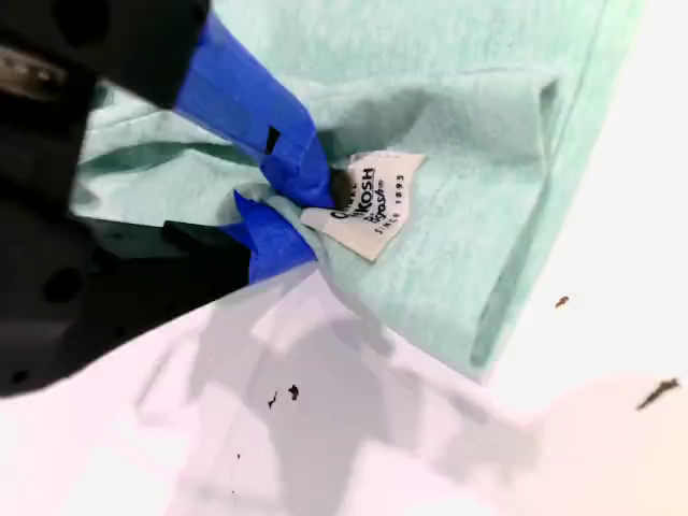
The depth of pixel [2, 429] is 5.7 in.
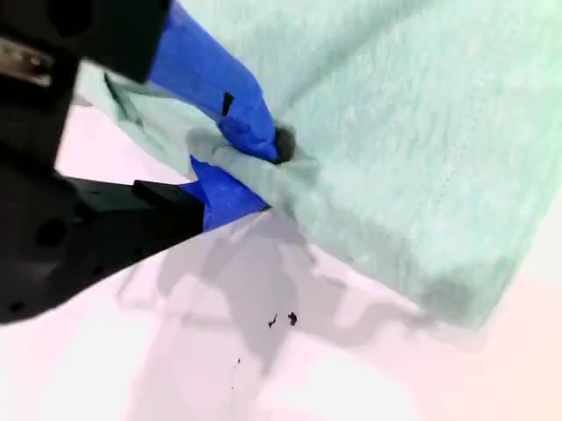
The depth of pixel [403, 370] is 3.1 in.
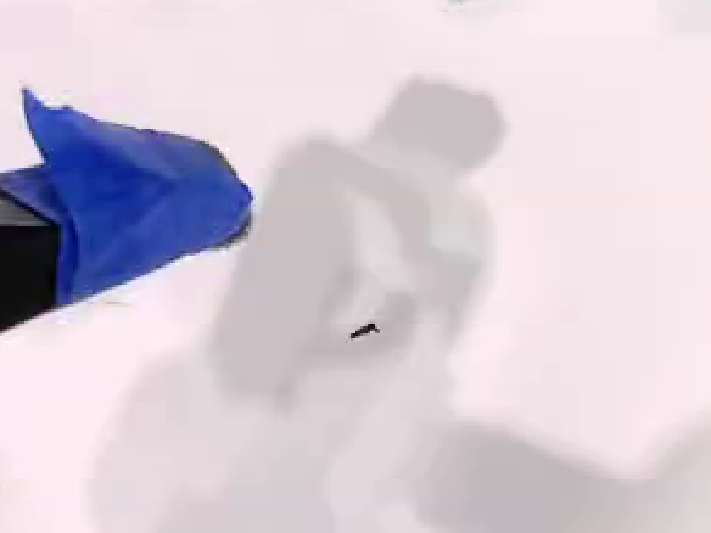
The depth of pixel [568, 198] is 5.4 in.
